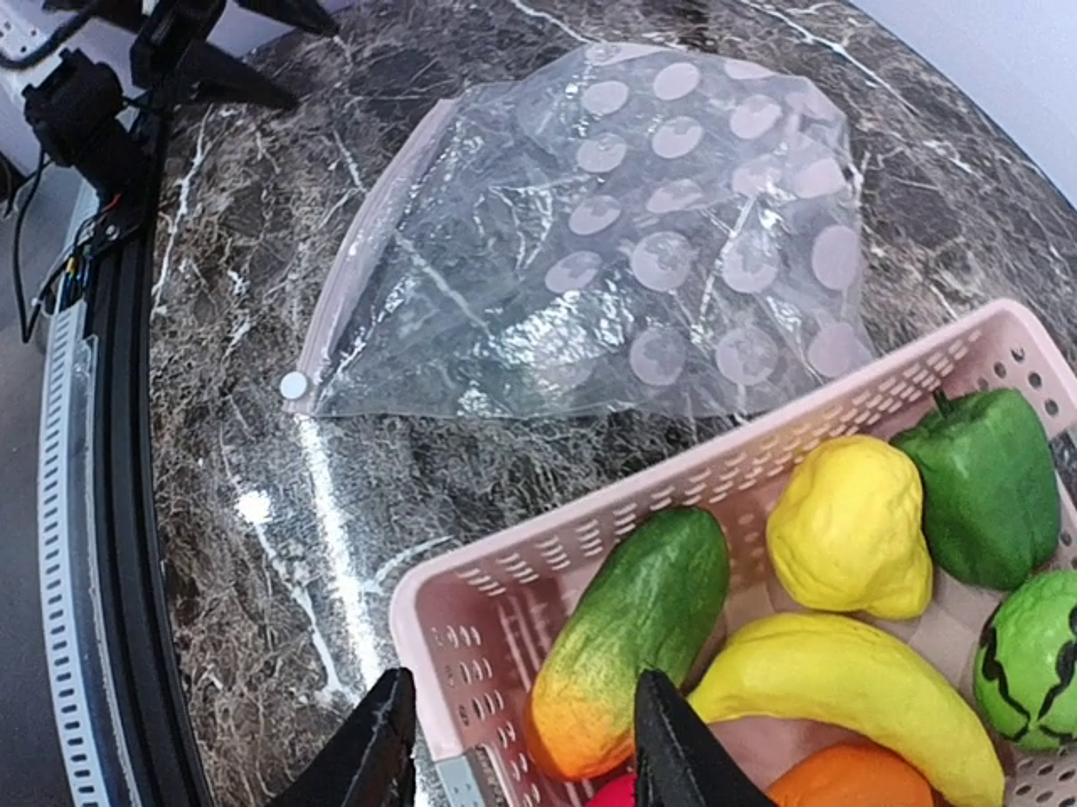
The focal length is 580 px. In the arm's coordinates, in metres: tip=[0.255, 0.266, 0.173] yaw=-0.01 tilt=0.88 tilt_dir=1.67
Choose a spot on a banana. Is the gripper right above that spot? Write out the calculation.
Banana: at (825, 668)
Spot straight below the gripper: (565, 675)
Error right in the picture ~ 0.090 m
Error up in the picture ~ -0.005 m
Picture right, in the arm's axes = (cos(yaw), sin(yaw)) = (cos(-0.01), sin(-0.01)) = (1.000, -0.010)
Picture up, in the arm's axes = (-sin(yaw), cos(yaw)) = (0.010, 1.000)
Move = error right * picture right + error up * picture up = 0.090 * (1.000, -0.010) + (-0.005) * (0.010, 1.000) = (0.090, -0.006) m
New position = tip + move = (0.255, 0.266) + (0.090, -0.006) = (0.345, 0.260) m
Distance to move = sqrt(0.090**2 + (-0.006)**2) = 0.090 m
Lined up (within 0.02 m)? 0.090 >= 0.02, so no
